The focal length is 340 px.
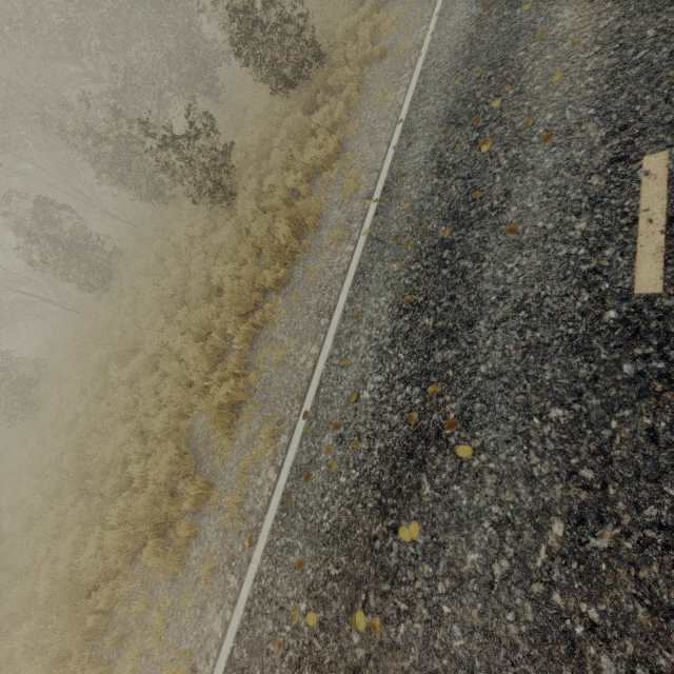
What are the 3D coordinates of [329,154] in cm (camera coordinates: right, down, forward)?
(-18, -421, 776)

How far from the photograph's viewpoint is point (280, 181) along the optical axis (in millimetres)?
8453

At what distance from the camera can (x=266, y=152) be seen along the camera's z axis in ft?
35.0

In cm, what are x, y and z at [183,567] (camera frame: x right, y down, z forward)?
(-248, 373, 546)

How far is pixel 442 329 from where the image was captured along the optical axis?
3.93 meters

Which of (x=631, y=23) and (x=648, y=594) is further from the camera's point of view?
(x=631, y=23)

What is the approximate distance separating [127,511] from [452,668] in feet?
22.2

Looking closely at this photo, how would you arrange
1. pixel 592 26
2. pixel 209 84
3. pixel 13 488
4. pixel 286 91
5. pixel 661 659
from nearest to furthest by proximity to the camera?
pixel 661 659 < pixel 592 26 < pixel 286 91 < pixel 13 488 < pixel 209 84

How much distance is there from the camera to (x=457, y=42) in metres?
6.25

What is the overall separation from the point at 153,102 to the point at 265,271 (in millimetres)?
13955

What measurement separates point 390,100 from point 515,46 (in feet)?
9.31

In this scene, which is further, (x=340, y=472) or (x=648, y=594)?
(x=340, y=472)

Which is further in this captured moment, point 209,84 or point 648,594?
point 209,84

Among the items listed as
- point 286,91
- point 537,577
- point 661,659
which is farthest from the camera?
point 286,91

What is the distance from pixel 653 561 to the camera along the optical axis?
219 centimetres

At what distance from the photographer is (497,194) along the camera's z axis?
4199 mm

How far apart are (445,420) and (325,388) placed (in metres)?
1.89

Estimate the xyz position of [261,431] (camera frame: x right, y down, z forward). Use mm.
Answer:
(-1168, 1462, 5227)

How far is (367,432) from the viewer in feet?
13.3

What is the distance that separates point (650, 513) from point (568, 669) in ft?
3.84

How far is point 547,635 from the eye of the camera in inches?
93.1

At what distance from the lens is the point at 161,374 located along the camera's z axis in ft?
30.1

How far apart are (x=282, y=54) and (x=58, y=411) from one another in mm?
15055
